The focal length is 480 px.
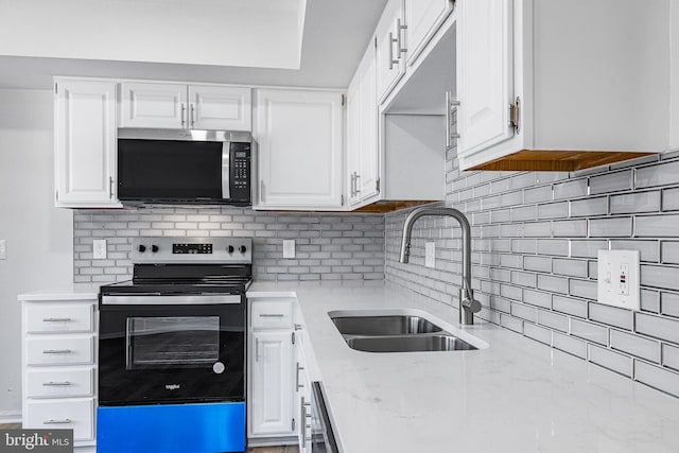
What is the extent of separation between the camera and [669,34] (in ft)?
2.76

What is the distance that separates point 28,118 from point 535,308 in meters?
3.16

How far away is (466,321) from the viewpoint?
1.56 metres

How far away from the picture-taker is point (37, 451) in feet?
8.20

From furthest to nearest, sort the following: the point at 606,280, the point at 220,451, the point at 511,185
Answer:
1. the point at 220,451
2. the point at 511,185
3. the point at 606,280

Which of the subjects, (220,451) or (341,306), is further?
(220,451)

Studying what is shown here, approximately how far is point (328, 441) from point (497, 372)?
17.2 inches

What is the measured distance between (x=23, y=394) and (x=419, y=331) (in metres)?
2.06

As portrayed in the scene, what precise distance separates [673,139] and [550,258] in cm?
48

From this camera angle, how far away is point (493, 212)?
158 cm

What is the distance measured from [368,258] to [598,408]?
2.46m

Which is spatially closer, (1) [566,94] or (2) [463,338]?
(1) [566,94]

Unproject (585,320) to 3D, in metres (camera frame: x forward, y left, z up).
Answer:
(1.09, -0.56, -0.22)

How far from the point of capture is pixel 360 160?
97.0 inches

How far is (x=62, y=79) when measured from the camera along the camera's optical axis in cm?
273

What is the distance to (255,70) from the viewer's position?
2635 mm

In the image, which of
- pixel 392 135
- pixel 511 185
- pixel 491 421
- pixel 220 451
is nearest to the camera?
pixel 491 421

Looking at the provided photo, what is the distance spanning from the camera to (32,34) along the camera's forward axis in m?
2.46

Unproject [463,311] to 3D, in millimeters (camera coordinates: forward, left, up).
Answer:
(1565, -407, -279)

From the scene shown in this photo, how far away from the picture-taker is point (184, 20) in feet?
8.63

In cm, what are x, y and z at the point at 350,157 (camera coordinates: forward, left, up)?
(275, -6, 40)

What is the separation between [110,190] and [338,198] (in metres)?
1.33

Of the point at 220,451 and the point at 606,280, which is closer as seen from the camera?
the point at 606,280
